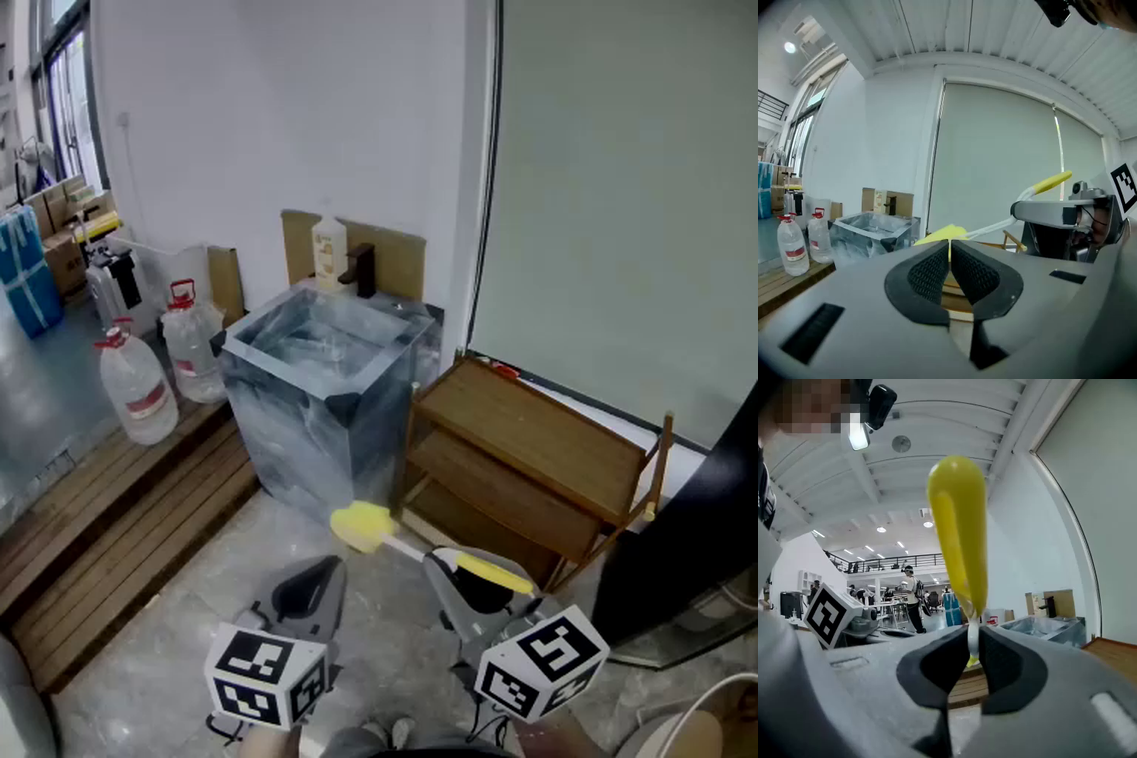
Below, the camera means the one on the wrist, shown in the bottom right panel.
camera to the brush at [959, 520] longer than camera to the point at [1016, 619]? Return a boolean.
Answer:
False
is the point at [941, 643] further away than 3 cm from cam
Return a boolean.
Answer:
True
